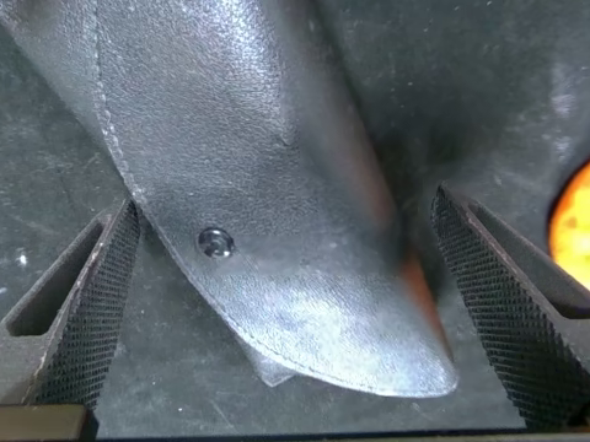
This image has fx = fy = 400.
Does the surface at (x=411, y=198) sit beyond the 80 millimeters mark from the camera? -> yes
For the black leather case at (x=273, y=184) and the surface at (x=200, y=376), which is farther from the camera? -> surface at (x=200, y=376)
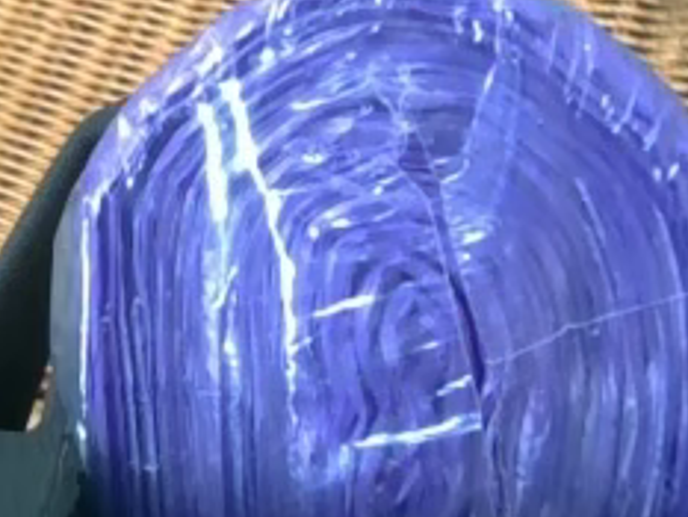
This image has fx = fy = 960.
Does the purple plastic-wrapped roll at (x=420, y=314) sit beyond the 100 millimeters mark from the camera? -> no
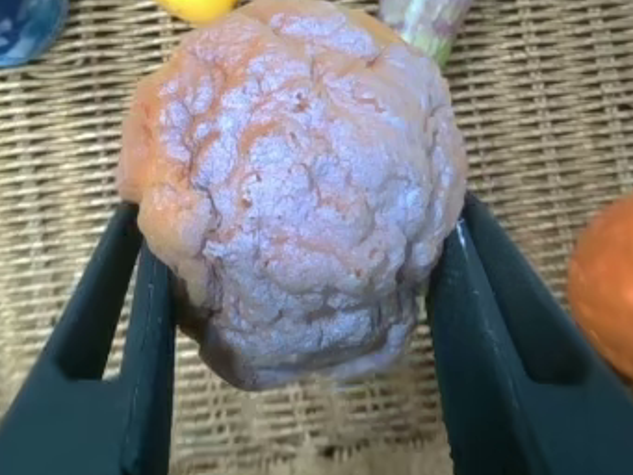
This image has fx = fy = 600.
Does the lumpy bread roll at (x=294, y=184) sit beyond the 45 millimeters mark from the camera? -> yes
